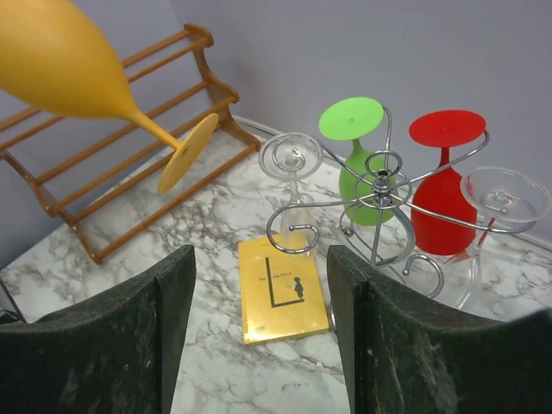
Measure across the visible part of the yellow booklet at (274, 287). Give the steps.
Actual span ≈ 14.5 cm
Edge pixels: (241, 293), (318, 280)
Span in the image = sqrt((318 - 241)^2 + (293 - 280)^2) = 78 px
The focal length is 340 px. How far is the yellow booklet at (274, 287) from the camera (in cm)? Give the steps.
Depth = focal length * actual span / span in the image = 340 * 14.5 / 78 = 63.2 cm
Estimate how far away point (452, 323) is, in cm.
6.3
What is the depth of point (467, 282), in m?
0.590
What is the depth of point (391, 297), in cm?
8.7
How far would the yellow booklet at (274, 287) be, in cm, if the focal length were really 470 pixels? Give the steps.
Depth = focal length * actual span / span in the image = 470 * 14.5 / 78 = 87.4 cm
